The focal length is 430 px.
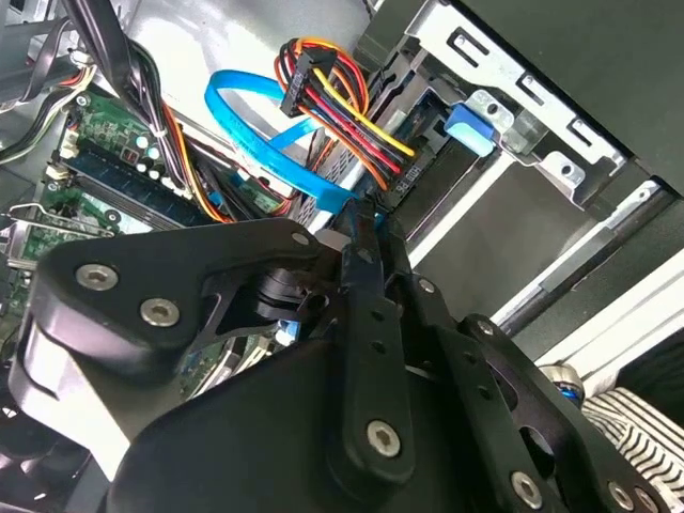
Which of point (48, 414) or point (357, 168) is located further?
point (357, 168)

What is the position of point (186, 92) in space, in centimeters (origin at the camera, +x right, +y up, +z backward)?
(-10.4, 11.0, -28.6)

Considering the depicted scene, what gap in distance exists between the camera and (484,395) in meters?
0.085

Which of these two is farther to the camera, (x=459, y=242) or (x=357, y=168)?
(x=459, y=242)

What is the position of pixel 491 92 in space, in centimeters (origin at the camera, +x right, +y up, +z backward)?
(4.8, 5.1, -13.3)

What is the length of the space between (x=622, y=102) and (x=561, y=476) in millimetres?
102

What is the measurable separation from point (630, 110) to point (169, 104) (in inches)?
10.65

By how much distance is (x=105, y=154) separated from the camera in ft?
0.936

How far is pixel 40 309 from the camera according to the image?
6.6 cm

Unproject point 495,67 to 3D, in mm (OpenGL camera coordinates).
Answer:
(44, 53, -120)

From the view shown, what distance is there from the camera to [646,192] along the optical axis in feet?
0.465

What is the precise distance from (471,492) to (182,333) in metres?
0.053

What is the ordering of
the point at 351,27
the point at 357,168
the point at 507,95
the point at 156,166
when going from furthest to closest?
1. the point at 156,166
2. the point at 351,27
3. the point at 357,168
4. the point at 507,95

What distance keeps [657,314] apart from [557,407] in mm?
385

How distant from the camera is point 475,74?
12.1 cm

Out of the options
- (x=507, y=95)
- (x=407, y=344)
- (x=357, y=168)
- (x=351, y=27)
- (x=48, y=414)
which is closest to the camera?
(x=48, y=414)

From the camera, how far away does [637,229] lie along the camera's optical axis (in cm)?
14.4

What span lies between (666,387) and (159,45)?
0.834 m

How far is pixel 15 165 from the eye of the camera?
0.303 metres

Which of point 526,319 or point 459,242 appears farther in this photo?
point 459,242

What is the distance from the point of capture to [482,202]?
0.263 m

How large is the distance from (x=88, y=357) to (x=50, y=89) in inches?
10.79

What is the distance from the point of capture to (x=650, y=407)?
1.959ft
